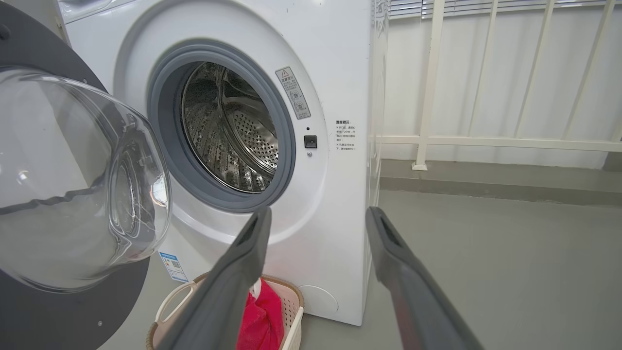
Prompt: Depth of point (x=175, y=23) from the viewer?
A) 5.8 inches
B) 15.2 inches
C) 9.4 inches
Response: B

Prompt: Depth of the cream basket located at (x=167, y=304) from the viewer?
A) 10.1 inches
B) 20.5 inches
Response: B

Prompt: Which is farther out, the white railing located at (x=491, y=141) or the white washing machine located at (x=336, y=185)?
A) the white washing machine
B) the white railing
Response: B

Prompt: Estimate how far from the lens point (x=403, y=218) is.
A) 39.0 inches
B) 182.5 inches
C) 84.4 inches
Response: A

